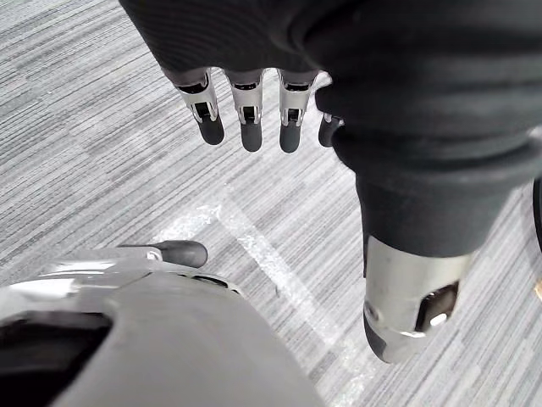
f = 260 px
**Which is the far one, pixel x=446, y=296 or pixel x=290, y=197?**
pixel x=290, y=197

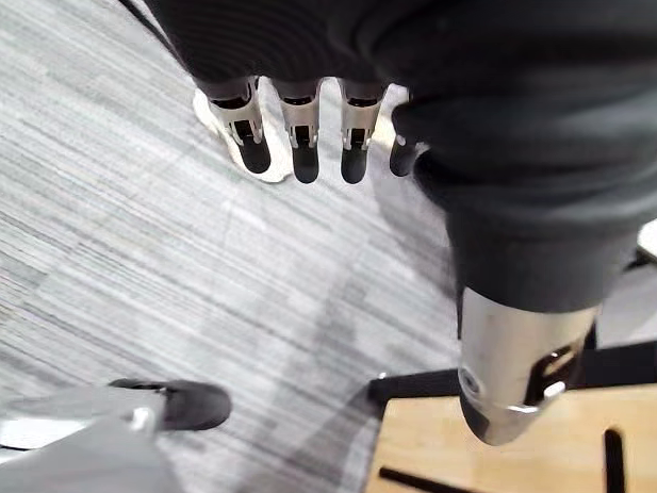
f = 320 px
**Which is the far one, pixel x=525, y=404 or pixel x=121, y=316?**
pixel x=121, y=316

